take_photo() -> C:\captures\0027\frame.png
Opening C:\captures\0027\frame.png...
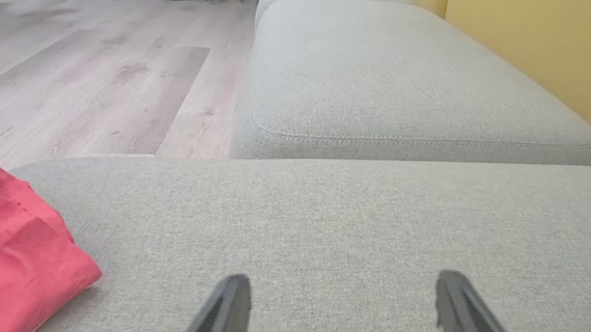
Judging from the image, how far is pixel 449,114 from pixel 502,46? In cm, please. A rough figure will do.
58 centimeters
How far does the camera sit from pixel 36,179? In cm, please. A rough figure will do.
46 centimeters
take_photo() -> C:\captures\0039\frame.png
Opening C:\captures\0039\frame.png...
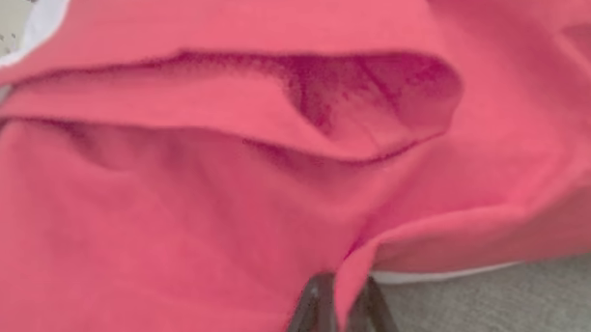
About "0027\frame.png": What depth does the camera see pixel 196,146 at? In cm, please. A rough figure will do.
144 centimeters
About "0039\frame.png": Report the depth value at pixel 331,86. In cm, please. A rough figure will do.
11 centimeters
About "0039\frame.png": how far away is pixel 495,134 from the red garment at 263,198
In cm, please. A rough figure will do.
5 centimeters
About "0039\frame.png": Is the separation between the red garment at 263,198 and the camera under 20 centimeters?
Yes
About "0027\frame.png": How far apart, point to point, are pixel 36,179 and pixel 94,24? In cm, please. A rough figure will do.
268 centimeters
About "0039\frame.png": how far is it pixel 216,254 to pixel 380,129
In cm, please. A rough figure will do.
4 centimeters
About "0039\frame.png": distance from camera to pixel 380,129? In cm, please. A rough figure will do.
10 centimeters
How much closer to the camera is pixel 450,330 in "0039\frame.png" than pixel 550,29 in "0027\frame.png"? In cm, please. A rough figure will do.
85 centimeters
